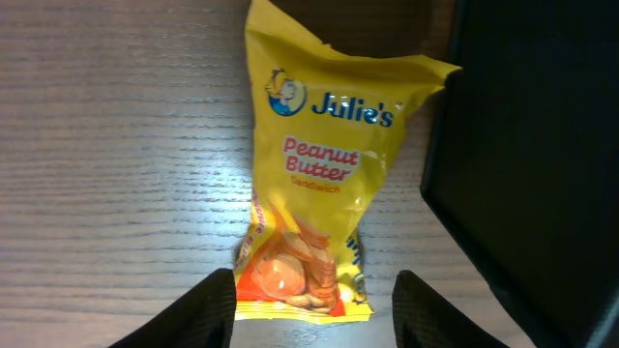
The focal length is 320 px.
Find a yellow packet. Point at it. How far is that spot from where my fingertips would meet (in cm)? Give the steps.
Where the fingertips would meet: pixel (308, 285), depth ≈ 9.5 cm
Yellow packet: pixel (336, 100), depth ≈ 9.2 cm
Forward = object depth - fingertip depth = 9.2 - 9.5 = -0.3 cm
Right of the fingertips ≈ 0.8 cm
Down from the fingertips ≈ -5.5 cm
Straight-line distance = √(forward² + right² + down²) = √((-0.3)² + 0.8² + (-5.5)²) = 5.6 cm
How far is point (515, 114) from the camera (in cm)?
8.5
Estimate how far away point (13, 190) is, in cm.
12.7
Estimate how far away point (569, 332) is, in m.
0.069
